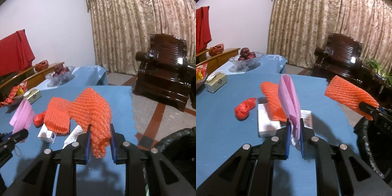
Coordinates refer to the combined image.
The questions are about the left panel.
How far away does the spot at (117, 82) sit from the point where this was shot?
Somewhere near 1.77 m.
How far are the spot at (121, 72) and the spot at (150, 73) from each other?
I get 1.26 m.
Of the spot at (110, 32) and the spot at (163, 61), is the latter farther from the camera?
no
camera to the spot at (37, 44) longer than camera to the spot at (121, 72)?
no
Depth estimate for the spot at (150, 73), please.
Around 1.05 m.
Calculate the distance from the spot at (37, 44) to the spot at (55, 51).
0.47 m or so.
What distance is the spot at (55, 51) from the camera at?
About 1.62 m from the camera.
